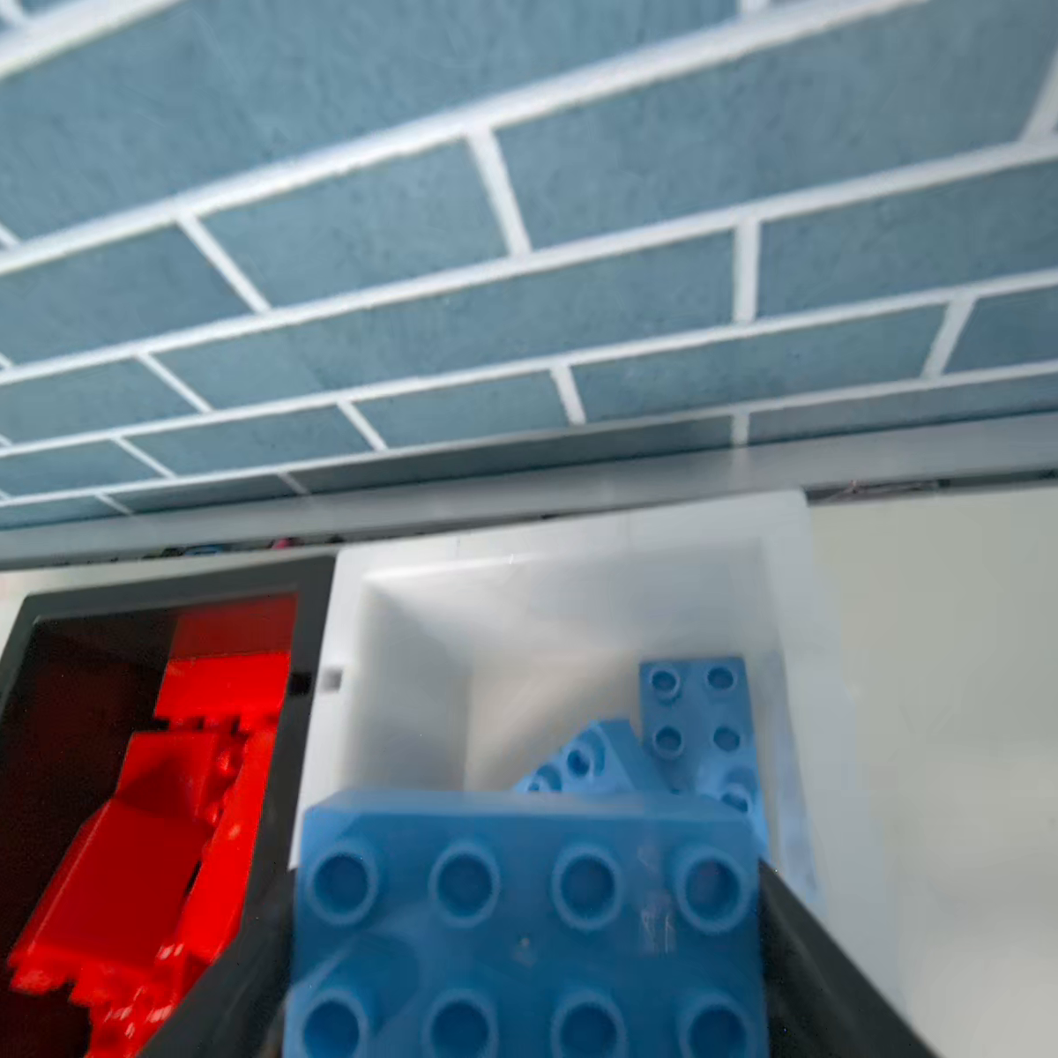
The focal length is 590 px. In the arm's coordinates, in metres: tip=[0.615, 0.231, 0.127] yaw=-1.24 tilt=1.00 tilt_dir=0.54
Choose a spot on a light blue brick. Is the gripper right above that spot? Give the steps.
Light blue brick: at (527, 917)
Going straight down, the gripper lands at: (514, 887)
Error right in the picture ≈ 0.009 m
Error up in the picture ≈ -0.003 m
Picture right, in the arm's axes = (cos(yaw), sin(yaw)) = (cos(-1.24), sin(-1.24)) = (0.325, -0.946)
Picture up, in the arm's axes = (-sin(yaw), cos(yaw)) = (0.946, 0.325)
Move = error right × picture right + error up × picture up = 0.009 × (0.325, -0.946) + (-0.003) × (0.946, 0.325) = (0.000, -0.009) m
New position = tip + move = (0.615, 0.231) + (0.000, -0.009) = (0.615, 0.222) m
Distance to move = √(0.000² + (-0.009)²) = 0.009 m
Lined up (within 0.02 m)? 0.009 < 0.02, so yes
